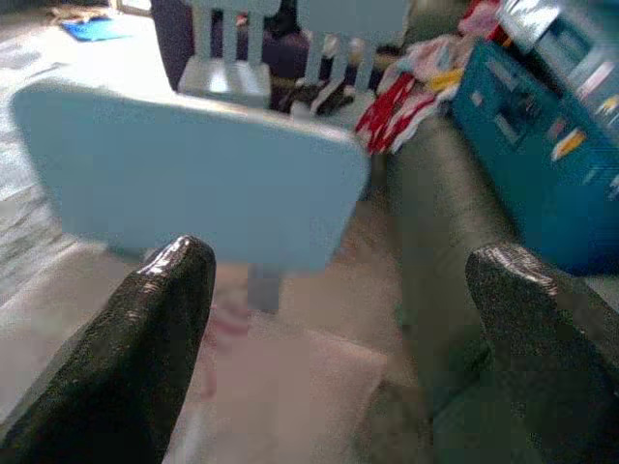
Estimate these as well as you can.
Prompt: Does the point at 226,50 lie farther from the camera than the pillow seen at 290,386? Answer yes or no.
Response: yes

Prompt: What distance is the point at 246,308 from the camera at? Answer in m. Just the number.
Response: 0.444

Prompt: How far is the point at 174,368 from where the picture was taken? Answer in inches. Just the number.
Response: 3.0

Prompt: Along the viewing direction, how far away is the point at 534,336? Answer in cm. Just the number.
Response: 7.6

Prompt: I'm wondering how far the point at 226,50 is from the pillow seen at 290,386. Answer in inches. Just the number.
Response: 51.3

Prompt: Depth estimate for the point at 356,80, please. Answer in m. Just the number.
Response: 1.379

